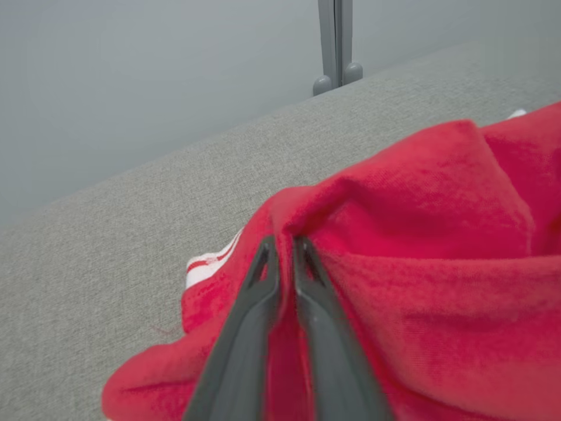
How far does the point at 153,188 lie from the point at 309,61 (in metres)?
0.41

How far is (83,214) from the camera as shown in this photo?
0.23 meters

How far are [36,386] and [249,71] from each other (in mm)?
483

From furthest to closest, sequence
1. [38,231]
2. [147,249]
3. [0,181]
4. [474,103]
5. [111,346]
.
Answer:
[0,181], [38,231], [474,103], [147,249], [111,346]

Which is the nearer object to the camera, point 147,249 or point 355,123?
point 147,249

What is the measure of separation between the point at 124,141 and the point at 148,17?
0.664ft

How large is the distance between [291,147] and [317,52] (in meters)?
0.38

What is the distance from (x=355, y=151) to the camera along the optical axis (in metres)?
0.20

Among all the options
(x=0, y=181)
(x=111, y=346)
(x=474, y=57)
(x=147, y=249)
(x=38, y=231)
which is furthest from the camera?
(x=0, y=181)

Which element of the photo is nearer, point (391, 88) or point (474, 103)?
point (474, 103)

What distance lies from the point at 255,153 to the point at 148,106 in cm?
33.3

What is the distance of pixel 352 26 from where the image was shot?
506 mm

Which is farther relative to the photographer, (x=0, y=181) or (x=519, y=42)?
(x=0, y=181)

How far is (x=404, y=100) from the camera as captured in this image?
0.24 m

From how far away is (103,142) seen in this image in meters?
0.49

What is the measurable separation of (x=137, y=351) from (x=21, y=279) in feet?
0.41

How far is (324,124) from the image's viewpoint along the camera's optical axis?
241 millimetres

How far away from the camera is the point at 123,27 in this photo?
392 mm

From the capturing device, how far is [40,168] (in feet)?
1.58

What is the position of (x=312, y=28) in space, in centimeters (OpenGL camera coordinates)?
(5.5, 30.9, -48.2)

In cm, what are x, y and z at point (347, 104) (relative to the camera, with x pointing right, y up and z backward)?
(6.0, 9.5, -25.7)

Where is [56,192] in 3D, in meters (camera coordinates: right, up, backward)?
(-0.395, 0.031, -0.518)

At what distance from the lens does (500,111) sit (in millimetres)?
200
